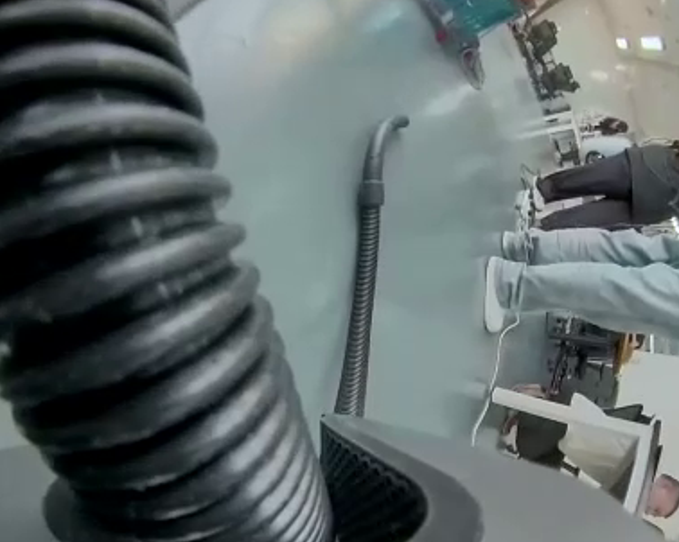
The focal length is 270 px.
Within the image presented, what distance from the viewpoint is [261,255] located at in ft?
1.356

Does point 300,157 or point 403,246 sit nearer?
point 300,157

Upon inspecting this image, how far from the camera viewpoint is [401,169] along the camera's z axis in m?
0.675

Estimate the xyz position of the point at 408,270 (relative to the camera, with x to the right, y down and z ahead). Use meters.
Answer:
(0.169, -0.003, 0.682)

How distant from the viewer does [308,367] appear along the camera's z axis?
1.566ft

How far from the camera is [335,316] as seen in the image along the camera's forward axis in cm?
51.9

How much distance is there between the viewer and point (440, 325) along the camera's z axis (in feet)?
2.639

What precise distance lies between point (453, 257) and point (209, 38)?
824 millimetres

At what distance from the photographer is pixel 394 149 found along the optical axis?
0.659 m

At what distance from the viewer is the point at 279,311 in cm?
43.6

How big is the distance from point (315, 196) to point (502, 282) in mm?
817

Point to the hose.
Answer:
(90, 194)

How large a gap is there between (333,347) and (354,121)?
476mm

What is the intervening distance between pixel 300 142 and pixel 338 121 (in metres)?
0.121

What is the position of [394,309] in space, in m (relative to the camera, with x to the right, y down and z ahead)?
(0.128, 0.088, 0.644)

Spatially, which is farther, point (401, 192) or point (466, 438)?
point (466, 438)

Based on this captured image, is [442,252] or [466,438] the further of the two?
[466,438]

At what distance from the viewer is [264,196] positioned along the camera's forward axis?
1.375 ft
